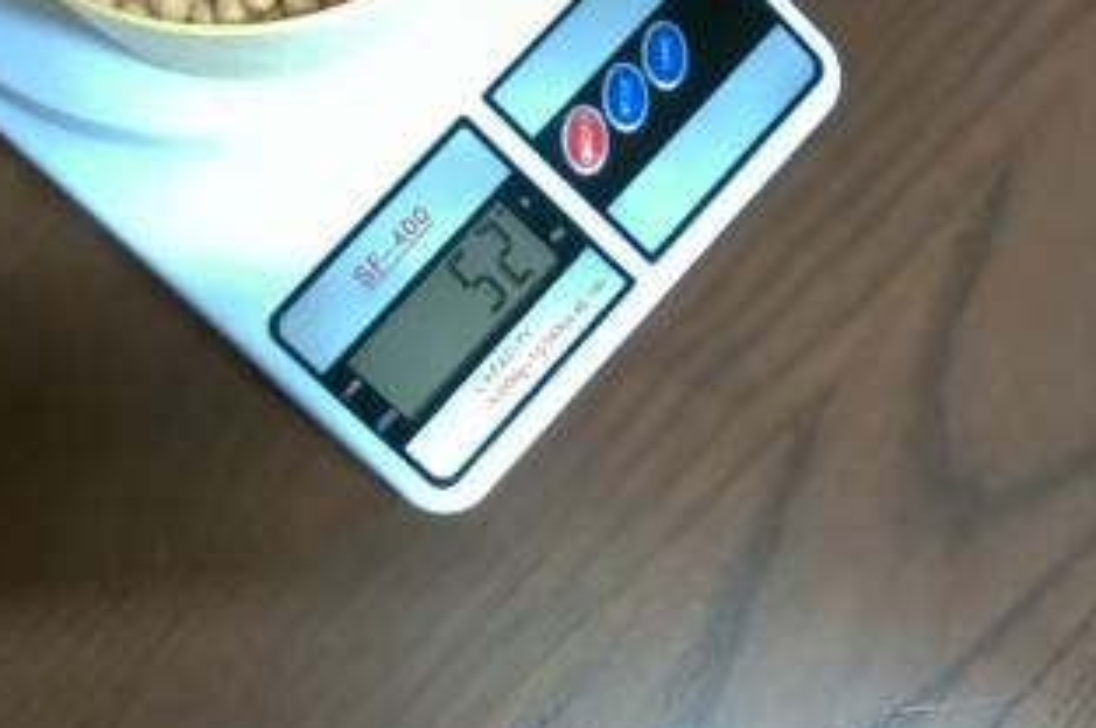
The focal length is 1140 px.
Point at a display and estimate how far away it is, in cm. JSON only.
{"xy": [467, 299], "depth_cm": 26.2}
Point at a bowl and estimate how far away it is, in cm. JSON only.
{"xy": [264, 50], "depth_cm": 22.6}
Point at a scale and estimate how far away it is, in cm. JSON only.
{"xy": [428, 211], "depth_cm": 26.0}
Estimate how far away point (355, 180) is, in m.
0.257
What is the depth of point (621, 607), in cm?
27.6
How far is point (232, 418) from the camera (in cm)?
27.3
